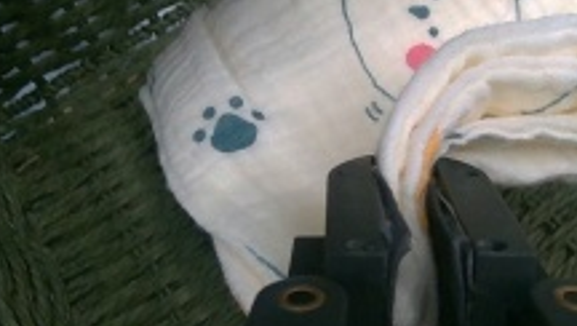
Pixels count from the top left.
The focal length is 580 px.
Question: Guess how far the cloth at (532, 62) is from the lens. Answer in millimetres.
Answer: Maybe 107 millimetres.

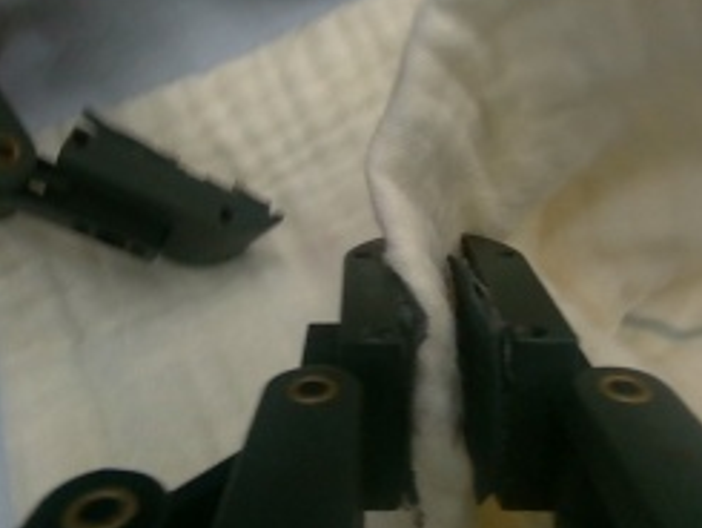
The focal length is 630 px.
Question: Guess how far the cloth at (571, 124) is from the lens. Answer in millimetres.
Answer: Maybe 93 millimetres.

